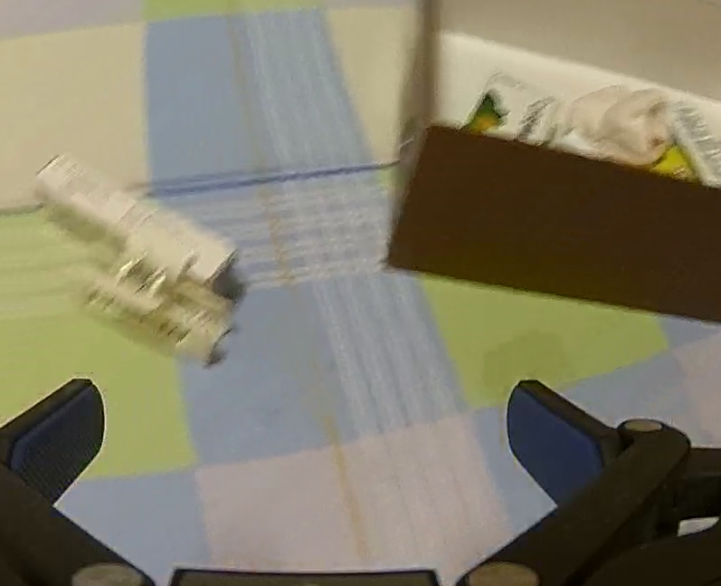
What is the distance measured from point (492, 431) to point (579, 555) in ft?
0.964

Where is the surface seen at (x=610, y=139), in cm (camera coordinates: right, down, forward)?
(17.7, -10.4, 44.3)

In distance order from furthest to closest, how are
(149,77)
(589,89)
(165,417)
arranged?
(589,89) → (149,77) → (165,417)

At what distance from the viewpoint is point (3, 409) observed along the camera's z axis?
31.1 cm

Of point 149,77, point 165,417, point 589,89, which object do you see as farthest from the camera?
point 589,89

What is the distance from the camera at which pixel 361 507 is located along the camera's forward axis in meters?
0.321

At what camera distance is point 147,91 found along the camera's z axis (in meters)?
0.443

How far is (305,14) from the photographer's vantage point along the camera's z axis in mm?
514

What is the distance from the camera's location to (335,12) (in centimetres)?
52.2

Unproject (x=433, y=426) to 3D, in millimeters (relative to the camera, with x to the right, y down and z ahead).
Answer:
(39, 70, 351)

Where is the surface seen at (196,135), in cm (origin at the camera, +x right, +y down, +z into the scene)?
(-10.8, -10.3, 42.9)

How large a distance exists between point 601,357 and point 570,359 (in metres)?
0.022

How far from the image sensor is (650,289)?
1.280ft

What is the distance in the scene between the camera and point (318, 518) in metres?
0.315

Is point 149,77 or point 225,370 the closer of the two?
point 225,370

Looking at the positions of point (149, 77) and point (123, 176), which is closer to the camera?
point (123, 176)

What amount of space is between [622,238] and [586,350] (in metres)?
0.075

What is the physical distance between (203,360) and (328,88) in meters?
0.232

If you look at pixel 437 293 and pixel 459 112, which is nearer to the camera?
pixel 437 293

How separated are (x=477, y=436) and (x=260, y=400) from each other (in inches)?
4.53

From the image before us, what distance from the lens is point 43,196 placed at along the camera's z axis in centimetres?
35.2

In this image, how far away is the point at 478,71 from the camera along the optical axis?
50.8cm

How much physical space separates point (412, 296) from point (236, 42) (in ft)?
0.809
